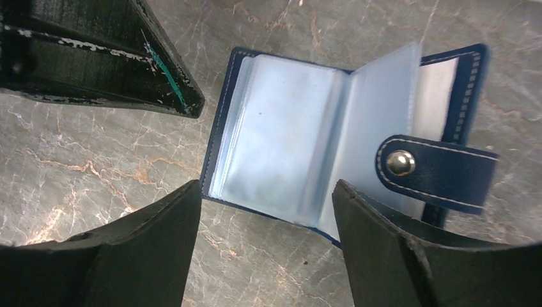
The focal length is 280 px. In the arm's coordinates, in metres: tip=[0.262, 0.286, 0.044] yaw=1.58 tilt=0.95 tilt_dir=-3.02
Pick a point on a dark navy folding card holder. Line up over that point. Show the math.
Dark navy folding card holder: at (281, 141)
Where the gripper would land: (271, 183)
Offset right in the image ≈ 0.006 m
Offset up in the image ≈ 0.026 m
Image right, in the arm's axes = (cos(yaw), sin(yaw)) = (cos(1.58), sin(1.58)) = (-0.009, 1.000)
Image up, in the arm's axes = (-sin(yaw), cos(yaw)) = (-1.000, -0.009)
Move = offset right · image right + offset up · image up = 0.006 · (-0.009, 1.000) + 0.026 · (-1.000, -0.009) = (-0.026, 0.006) m
Goal = tip + move = (0.262, 0.286) + (-0.026, 0.006) = (0.236, 0.292) m
Length of the move = √((-0.026)² + 0.006²) = 0.027 m
Lined up already (within 0.02 m)? 0.027 ≥ 0.02, so no
